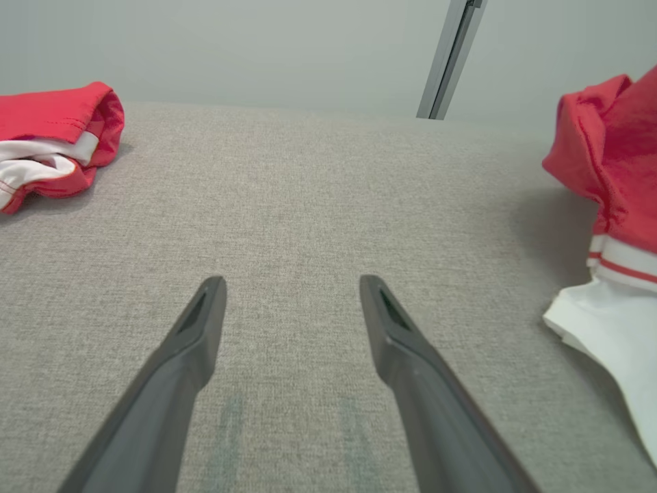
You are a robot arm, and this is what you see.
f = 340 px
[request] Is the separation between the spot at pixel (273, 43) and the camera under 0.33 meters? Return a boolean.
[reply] False
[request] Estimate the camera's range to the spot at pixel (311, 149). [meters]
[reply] 0.302 meters
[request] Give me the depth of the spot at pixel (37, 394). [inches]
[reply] 4.9 inches
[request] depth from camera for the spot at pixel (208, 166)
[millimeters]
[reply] 259 millimeters
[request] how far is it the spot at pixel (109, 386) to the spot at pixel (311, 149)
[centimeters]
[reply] 23.8 centimeters
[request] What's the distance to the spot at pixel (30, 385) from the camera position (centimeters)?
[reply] 12.6 centimeters
